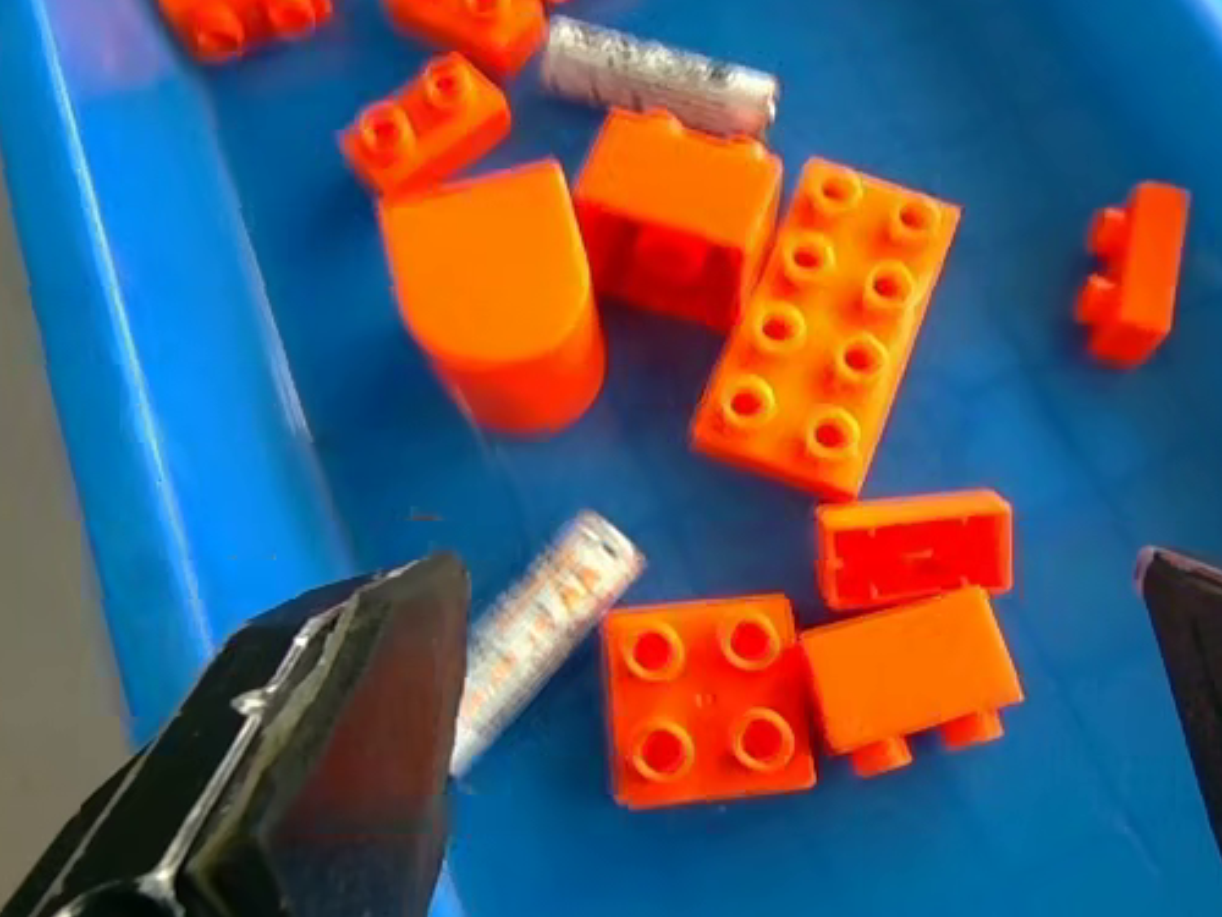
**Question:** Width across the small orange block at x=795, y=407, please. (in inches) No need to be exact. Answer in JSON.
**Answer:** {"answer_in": 1}

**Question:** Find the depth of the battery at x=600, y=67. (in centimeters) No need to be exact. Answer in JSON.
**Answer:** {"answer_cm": 19}

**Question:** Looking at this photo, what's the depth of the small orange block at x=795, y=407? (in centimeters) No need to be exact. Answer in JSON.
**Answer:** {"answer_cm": 17}

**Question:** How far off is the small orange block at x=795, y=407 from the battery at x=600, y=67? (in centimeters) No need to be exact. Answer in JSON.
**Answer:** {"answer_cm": 8}

